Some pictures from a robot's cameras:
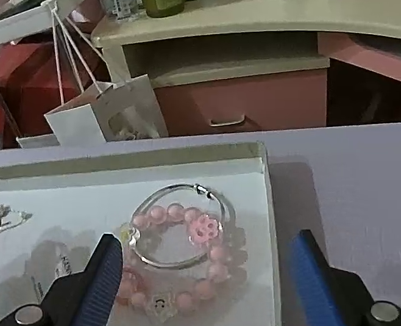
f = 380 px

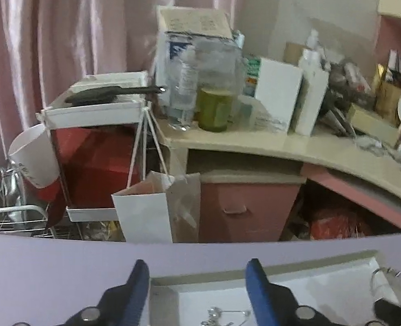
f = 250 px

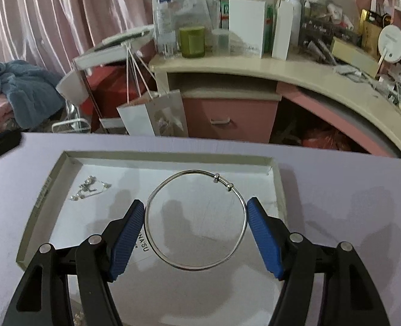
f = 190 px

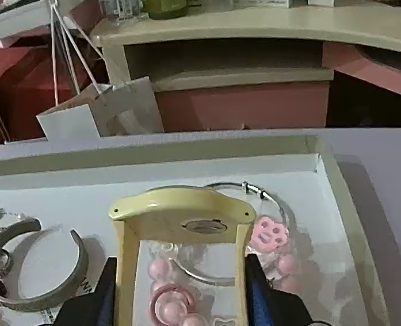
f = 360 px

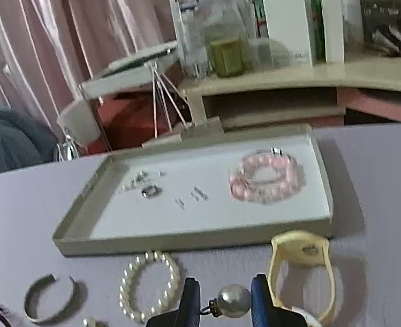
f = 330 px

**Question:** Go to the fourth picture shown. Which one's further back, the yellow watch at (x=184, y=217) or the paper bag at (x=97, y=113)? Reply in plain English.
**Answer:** Looking at the yellow watch at (x=184, y=217) and the paper bag at (x=97, y=113), the one further back is the paper bag.

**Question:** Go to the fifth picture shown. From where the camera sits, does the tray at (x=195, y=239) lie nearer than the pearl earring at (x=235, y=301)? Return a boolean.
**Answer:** false

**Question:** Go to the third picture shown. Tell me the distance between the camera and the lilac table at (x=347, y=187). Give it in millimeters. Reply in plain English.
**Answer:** The lilac table at (x=347, y=187) has a depth from the camera of 190 mm.

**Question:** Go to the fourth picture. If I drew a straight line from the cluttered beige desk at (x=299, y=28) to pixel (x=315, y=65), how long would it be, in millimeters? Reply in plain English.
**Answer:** The direct distance between the cluttered beige desk at (x=299, y=28) and pixel (x=315, y=65) works out to 101 mm.

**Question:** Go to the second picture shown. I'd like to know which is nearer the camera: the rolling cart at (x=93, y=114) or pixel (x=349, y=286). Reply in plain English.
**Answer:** The rolling cart at (x=93, y=114) and pixel (x=349, y=286) differ in depth, and the closer of them is pixel (x=349, y=286).

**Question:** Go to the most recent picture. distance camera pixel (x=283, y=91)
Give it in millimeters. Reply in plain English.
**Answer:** The range from the camera to pixel (x=283, y=91) is 842 mm.

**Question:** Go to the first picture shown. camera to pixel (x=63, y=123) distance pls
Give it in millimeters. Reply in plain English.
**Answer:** Judging by eye, pixel (x=63, y=123) is 615 mm from the camera.

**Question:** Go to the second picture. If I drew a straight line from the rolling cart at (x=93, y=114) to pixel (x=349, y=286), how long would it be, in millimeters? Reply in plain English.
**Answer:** The estimated distance from pixel (x=349, y=286) to the rolling cart at (x=93, y=114) is 497 mm.

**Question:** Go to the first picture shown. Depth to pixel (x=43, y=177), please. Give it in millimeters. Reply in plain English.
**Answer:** The z-distance from the camera to pixel (x=43, y=177) is 315 mm.

